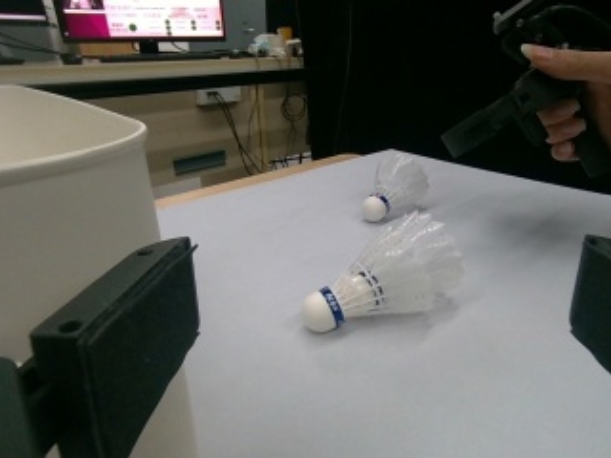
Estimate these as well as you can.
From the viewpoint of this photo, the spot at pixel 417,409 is 8.1 inches away.
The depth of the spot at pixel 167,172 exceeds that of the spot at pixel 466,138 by 47.0 inches.
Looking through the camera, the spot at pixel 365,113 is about 58.5 inches away.
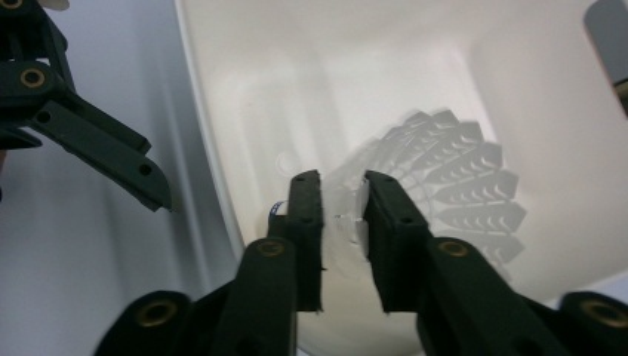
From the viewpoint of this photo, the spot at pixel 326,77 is 10.1 inches away.
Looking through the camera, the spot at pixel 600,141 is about 8.6 inches away.
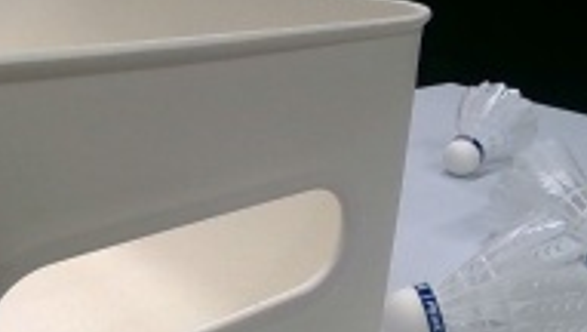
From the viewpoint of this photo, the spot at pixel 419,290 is 11.1 inches away.
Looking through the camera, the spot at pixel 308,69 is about 5.4 inches away.
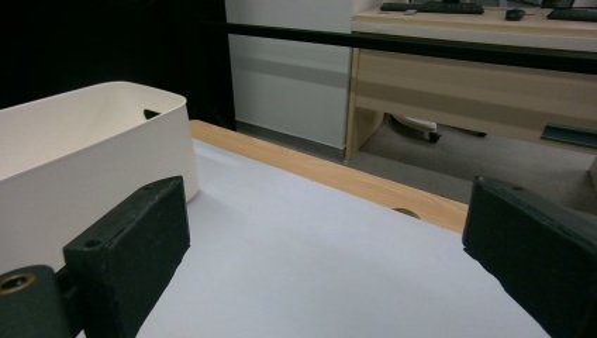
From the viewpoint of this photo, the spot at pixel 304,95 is 62.9 inches away.
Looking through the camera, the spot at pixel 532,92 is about 43.4 inches away.
